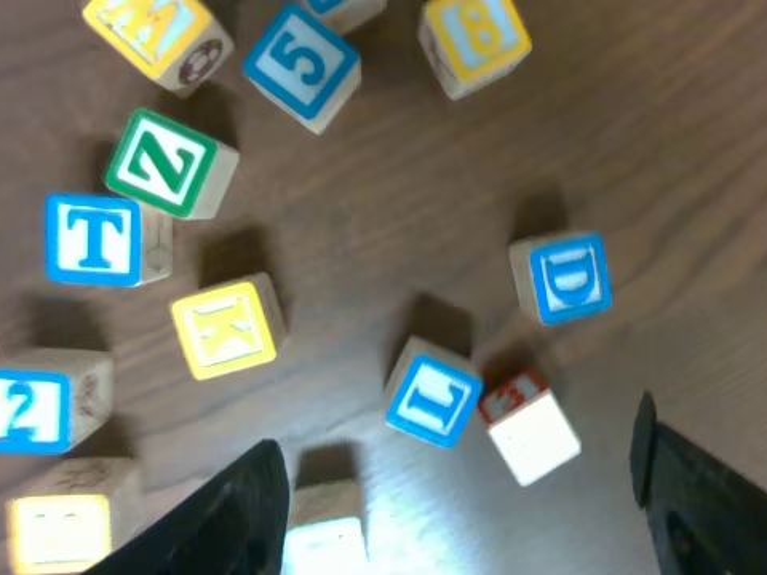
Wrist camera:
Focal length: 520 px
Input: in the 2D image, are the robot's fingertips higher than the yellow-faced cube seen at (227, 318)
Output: Nope.
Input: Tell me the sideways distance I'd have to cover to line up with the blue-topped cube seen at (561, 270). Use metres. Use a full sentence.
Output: The left/right displacement of the blue-topped cube seen at (561, 270) relative to the tool tip is 0.044 m to the right.
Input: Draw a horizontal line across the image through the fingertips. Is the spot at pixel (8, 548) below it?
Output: Yep.
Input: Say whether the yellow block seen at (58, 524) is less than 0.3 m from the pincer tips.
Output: yep
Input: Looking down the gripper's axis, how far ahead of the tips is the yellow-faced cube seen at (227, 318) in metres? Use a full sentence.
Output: The approach-axis offset between the TCP and the yellow-faced cube seen at (227, 318) is 0.094 m.
